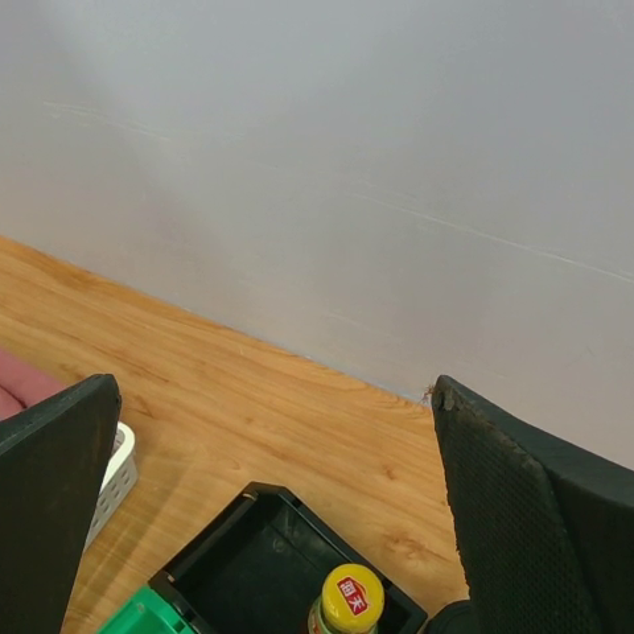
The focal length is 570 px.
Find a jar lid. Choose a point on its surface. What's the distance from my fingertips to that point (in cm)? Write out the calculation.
Where the fingertips would meet: at (269, 388), depth ≈ 14.9 cm
Jar lid: at (353, 597), depth ≈ 30.0 cm
Forward = object depth − fingertip depth = 30.0 − 14.9 = 15.1 cm
Right of the fingertips ≈ 3.8 cm
Down from the fingertips ≈ 13.1 cm
Distance = √(forward² + right² + down²) = √(15.1² + 3.8² + 13.1²) = 20.3 cm
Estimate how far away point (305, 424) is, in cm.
58.6
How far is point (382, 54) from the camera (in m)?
0.37
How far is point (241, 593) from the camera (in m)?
0.47
